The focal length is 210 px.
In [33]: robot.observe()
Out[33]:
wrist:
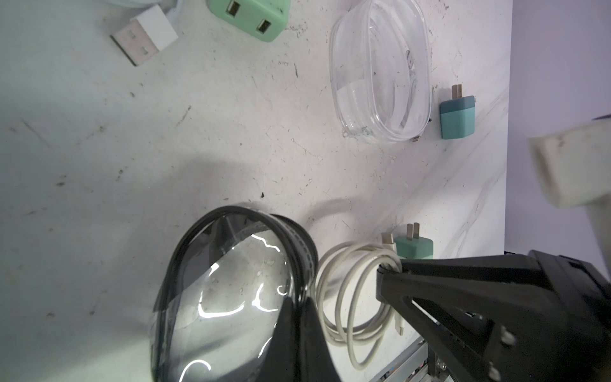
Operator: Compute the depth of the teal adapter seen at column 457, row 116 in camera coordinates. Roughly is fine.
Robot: Maybe 26 centimeters.
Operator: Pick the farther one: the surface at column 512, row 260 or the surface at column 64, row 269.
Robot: That would be the surface at column 512, row 260.
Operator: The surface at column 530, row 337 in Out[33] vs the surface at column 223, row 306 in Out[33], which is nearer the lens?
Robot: The surface at column 530, row 337 in Out[33], it seems.
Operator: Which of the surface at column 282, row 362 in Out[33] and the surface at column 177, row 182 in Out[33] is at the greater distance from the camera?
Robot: I think the surface at column 177, row 182 in Out[33].
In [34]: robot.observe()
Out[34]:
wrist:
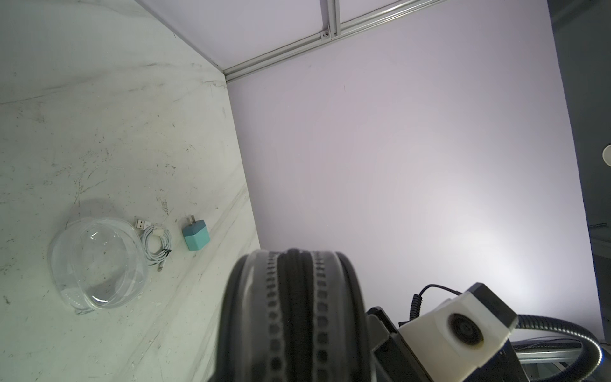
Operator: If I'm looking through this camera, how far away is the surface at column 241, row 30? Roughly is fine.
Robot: 60 centimeters, roughly.
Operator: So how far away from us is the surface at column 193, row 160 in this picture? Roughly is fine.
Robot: Around 49 centimeters.
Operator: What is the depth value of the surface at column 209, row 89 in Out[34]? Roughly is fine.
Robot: It's 62 centimeters away.
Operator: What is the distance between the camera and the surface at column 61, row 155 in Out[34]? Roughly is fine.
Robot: Roughly 26 centimeters from the viewpoint.
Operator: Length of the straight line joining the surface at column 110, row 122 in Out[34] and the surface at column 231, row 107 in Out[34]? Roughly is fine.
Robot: About 50 centimeters.
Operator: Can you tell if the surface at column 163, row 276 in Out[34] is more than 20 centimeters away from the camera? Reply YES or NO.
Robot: YES
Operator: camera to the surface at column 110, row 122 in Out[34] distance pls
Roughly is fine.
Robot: About 33 centimeters.
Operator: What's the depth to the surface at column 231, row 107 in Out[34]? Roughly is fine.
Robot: Roughly 79 centimeters from the viewpoint.
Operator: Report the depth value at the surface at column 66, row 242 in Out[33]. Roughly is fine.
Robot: About 9 centimeters.
